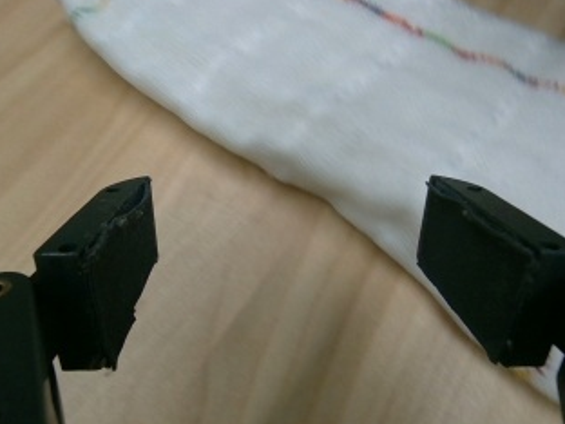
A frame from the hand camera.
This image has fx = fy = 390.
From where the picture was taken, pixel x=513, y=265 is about 7 cm away.
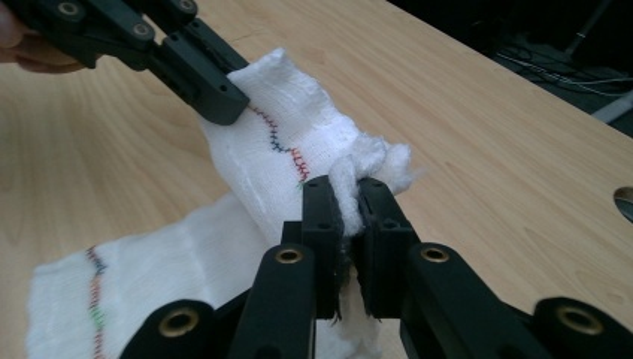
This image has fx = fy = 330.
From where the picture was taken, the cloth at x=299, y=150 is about 13 cm away.
